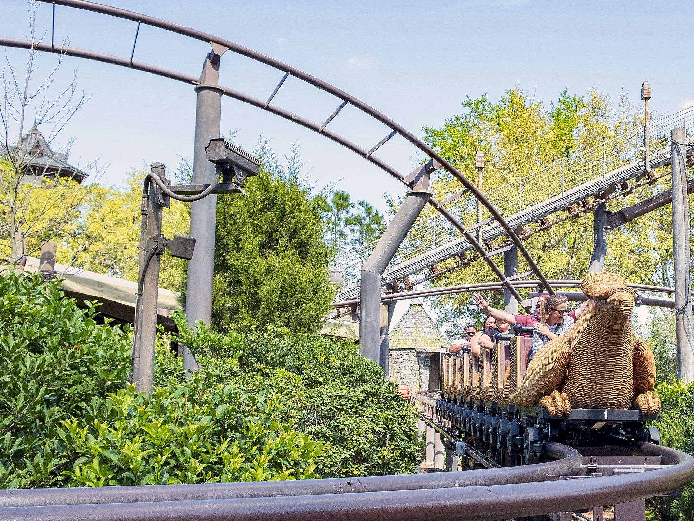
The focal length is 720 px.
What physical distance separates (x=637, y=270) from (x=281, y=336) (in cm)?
2386

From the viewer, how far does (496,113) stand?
1284 inches

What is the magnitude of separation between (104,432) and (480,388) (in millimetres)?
7273

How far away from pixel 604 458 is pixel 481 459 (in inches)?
194

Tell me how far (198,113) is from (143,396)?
5.28 m

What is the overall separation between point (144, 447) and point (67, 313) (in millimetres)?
1943

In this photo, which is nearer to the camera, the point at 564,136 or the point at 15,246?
the point at 15,246

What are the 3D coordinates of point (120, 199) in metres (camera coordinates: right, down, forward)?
(-10.67, -2.87, 33.67)

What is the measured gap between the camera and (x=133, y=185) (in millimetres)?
36335

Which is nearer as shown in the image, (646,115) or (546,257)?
(646,115)

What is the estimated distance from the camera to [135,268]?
109 feet

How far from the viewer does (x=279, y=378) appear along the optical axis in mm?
7283

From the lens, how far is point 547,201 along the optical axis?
20284 mm

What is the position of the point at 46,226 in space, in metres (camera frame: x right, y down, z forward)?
(-5.24, -0.59, 12.42)

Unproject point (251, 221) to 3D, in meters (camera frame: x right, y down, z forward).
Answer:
(-1.61, -0.65, 12.13)

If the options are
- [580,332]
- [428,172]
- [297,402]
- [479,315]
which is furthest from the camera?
[479,315]

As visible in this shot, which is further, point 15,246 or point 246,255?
point 246,255

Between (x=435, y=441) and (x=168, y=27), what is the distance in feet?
26.7

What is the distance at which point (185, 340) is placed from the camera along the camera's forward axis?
6455mm

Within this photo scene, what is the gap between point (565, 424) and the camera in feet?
19.5

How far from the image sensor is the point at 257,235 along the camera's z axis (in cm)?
1212

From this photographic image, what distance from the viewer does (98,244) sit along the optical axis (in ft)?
94.7

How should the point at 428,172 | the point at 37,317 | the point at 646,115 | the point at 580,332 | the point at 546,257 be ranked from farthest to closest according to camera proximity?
1. the point at 546,257
2. the point at 646,115
3. the point at 428,172
4. the point at 580,332
5. the point at 37,317
